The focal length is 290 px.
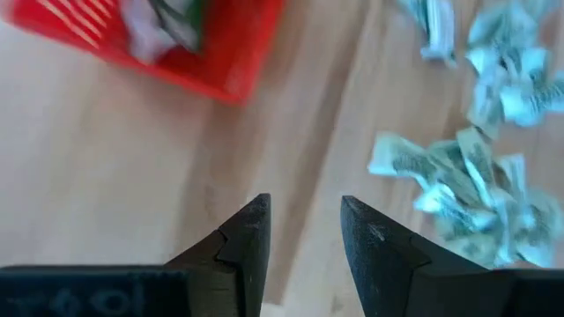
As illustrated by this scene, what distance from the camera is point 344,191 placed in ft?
0.677

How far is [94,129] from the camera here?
0.177 meters

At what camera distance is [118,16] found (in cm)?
17.6

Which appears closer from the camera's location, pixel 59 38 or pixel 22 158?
pixel 59 38

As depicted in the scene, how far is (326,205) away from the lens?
203 mm

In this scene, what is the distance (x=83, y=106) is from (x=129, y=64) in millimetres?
70

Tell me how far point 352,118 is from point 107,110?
167 millimetres

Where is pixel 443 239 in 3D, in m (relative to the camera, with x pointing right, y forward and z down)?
(0.123, 0.218, 0.061)

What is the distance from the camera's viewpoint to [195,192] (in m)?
0.186

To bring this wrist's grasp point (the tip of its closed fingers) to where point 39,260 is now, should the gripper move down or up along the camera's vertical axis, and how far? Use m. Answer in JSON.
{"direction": "down", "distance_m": 0.039}

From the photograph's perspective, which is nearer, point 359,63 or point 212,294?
point 212,294

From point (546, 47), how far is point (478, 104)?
9.9 centimetres

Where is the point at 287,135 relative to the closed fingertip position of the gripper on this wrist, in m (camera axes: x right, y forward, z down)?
(-0.008, 0.092, -0.037)

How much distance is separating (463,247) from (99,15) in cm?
29.5

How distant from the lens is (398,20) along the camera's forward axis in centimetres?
22.6

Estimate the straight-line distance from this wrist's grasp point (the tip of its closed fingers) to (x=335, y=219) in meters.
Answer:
0.100

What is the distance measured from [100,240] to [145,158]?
0.057 m

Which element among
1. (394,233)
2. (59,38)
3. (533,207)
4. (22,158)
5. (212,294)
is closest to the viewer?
(212,294)

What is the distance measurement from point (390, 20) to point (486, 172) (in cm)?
13.9

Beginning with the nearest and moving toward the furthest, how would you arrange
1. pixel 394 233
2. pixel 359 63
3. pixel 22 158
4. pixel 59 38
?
pixel 394 233 → pixel 59 38 → pixel 22 158 → pixel 359 63

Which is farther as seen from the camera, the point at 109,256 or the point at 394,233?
the point at 109,256

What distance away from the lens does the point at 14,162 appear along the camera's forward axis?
0.548 ft

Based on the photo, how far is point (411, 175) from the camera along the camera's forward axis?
21.3cm

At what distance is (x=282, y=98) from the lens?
0.202 meters

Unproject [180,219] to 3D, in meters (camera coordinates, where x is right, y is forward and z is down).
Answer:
(-0.067, 0.183, 0.038)

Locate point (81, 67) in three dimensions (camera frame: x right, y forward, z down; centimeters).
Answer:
(-12.8, 17.8, -5.9)

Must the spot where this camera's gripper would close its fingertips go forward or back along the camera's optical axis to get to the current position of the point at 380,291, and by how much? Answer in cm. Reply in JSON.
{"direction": "back", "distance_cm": 3.6}
